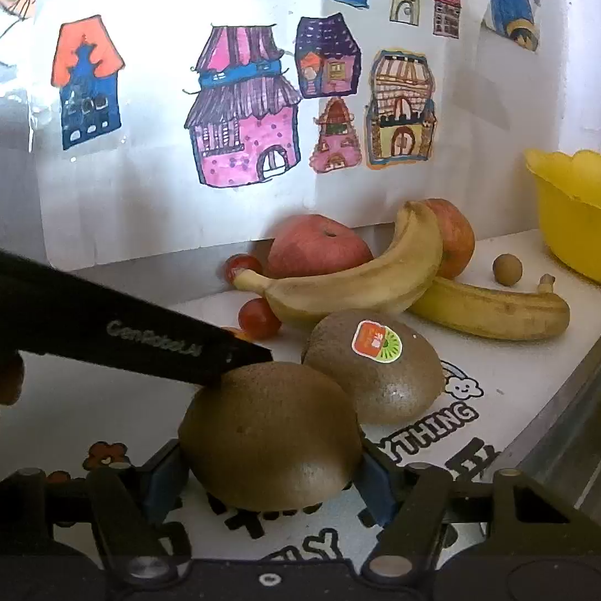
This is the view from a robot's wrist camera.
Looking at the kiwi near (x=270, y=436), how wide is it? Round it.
Approximately 5 cm.
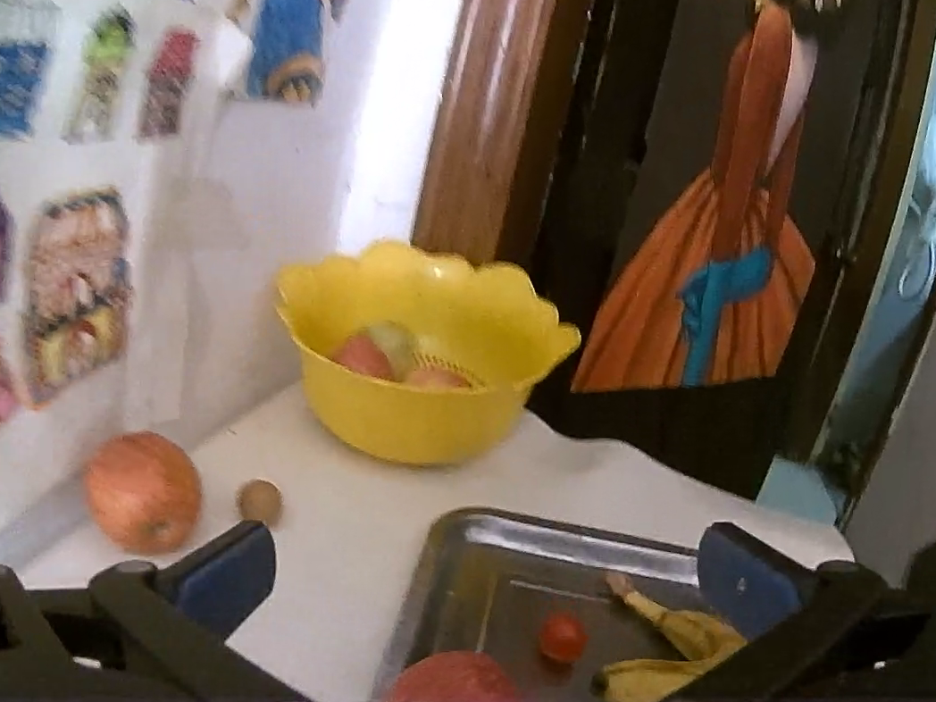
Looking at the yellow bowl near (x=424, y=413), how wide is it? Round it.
Approximately 20 cm.
